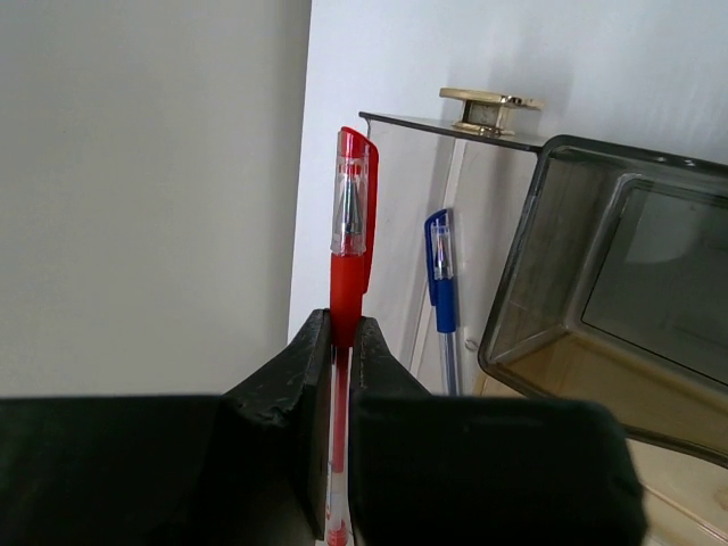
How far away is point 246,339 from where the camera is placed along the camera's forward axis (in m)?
0.38

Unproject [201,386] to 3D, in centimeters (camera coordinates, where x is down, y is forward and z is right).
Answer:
(8.9, 36.1, -13.2)

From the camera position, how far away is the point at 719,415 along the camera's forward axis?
15.4cm

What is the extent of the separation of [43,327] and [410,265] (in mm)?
218

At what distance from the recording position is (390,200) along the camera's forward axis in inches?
9.57

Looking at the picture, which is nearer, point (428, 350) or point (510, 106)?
point (510, 106)

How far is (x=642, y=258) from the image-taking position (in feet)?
0.56

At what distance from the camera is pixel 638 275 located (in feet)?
0.56

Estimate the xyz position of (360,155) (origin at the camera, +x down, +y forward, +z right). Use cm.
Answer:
(-3.4, 12.4, -0.1)

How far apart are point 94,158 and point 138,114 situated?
0.115 feet

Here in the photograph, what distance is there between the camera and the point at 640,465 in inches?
7.30

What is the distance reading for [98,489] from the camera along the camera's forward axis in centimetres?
3.0

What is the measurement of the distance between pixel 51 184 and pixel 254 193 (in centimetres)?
12.7

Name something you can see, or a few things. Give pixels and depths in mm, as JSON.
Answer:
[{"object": "thin red pen", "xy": [349, 226], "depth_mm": 129}, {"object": "thin blue pen", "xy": [443, 298], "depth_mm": 233}]

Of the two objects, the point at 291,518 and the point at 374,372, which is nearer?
the point at 291,518

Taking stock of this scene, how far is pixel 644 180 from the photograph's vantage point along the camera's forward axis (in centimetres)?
16.6

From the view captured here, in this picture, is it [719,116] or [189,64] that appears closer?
[719,116]

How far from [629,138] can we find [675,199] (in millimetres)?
29
